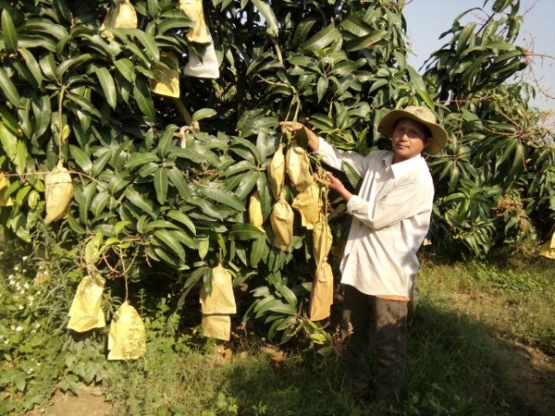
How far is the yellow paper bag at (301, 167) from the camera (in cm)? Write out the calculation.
Edges: (293, 143), (302, 191)
Physical span ≈ 20.9 cm
Apparent span = √((302 - 293)² + (191 - 143)²) = 49 px
Focal length ≈ 490 px
Depth = focal length · physical span / apparent span = 490 · 20.9 / 49 = 209.0 cm
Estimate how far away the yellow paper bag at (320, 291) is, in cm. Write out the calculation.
Edges: (325, 261), (319, 320)
Physical span ≈ 28.3 cm
Apparent span = √((325 - 319)² + (320 - 261)²) = 59 px
Depth = focal length · physical span / apparent span = 490 · 28.3 / 59 = 235.0 cm
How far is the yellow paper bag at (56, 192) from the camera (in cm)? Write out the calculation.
Edges: (58, 161), (58, 219)
Physical span ≈ 23.4 cm
Apparent span = 219 - 161 = 58 px
Depth = focal length · physical span / apparent span = 490 · 23.4 / 58 = 197.7 cm
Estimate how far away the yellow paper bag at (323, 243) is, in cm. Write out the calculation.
Edges: (321, 214), (323, 261)
Physical span ≈ 21.4 cm
Apparent span = √((323 - 321)² + (261 - 214)²) = 47 px
Depth = focal length · physical span / apparent span = 490 · 21.4 / 47 = 223.1 cm
